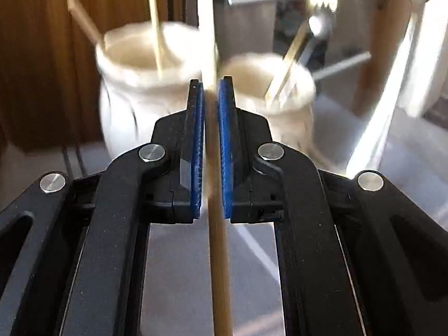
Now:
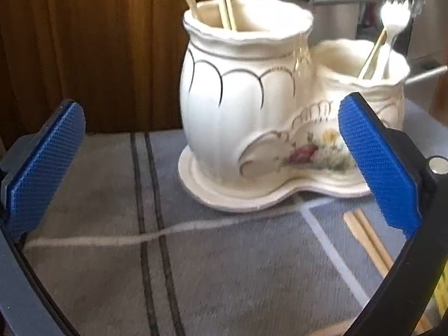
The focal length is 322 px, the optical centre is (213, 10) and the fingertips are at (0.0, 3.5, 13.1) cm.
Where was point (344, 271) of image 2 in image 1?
[272, 268]
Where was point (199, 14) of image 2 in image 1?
[108, 52]
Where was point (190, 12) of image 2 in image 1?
[100, 49]
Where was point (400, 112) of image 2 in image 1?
[308, 126]
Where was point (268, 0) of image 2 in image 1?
[175, 27]
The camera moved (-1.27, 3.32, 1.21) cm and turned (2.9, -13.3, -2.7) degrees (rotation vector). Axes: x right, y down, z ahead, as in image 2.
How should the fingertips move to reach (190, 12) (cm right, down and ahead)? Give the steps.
Same point in image 1: (100, 49)
Lens distortion: small
Without the rotation = (100, 49) rotated by (-2.9, 13.3, 2.7) degrees = (176, 60)
Shift in y = 60 − 12 = 48 px
Pixels from centre = 60 − 10 = 50 px
Depth = (focal length × move down − pixels from centre × move ahead) ÷ shift = (322 × 3.32 − 50 × 1.21) ÷ 48 = (1069.04 − 60.5) ÷ 48 = 1008.54 ÷ 48 = 21.0 cm
Right of the camera = (x − centre x) × depth ÷ focal length = (190 − 213) × 21.0 ÷ 322 = -1.5 cm
Down from the camera = (y − centre y) × depth ÷ focal length = (12 − 10) × 21.0 ÷ 322 = 0.1 cm
Offset = (right, down, depth) − fingertips = (-1.5, 0.1, 21.0) − (0.0, 3.5, 13.1) = (-1.5, -3.4, 7.9) cm
Would the fingertips close on that exact spot? no
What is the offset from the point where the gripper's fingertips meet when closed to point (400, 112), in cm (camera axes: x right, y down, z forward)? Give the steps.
Same point in image 1: (308, 126)
Lens distortion: too large to triangulate
Depth ≈ 19.7 cm
Right of the camera ≈ 13.6 cm
Down from the camera ≈ 7.3 cm
Offset = (right, down, depth) − fingertips = (13.6, 7.3, 19.7) − (0.0, 3.5, 13.1) = (13.6, 3.8, 6.6) cm
Would the fingertips close on that exact spot? no
